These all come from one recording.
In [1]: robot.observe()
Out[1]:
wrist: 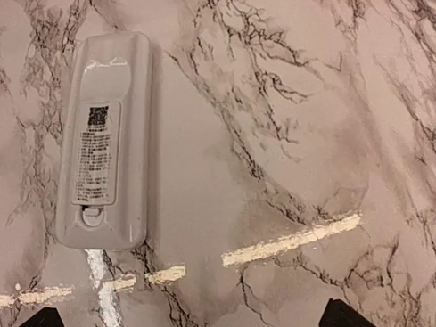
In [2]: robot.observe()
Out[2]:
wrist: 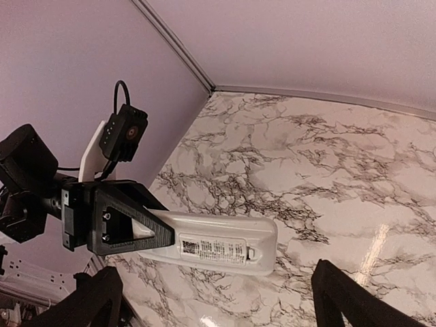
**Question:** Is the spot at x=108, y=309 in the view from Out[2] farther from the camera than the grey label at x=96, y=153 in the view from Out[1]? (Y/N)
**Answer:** N

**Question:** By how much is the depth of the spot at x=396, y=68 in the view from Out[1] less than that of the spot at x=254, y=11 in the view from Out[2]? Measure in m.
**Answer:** 0.261 m

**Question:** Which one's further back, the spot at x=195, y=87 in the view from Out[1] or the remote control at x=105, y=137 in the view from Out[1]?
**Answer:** the spot at x=195, y=87 in the view from Out[1]

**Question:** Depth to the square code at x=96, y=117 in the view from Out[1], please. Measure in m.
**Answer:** 0.153 m

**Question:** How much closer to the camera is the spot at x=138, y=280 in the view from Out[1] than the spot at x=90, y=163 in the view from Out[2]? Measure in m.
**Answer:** 0.060 m

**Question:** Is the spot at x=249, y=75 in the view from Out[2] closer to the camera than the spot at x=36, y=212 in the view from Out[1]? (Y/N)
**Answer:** N

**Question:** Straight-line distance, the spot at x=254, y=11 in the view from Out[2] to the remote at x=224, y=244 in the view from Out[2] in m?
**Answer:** 0.506 m

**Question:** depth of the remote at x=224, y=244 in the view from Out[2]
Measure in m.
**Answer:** 0.172 m

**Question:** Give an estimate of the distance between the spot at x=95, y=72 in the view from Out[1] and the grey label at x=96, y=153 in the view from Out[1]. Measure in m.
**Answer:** 0.051 m

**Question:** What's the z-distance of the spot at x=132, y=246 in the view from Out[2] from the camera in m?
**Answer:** 0.191 m

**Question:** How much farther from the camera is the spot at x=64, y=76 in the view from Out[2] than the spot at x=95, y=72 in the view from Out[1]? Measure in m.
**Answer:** 0.379 m

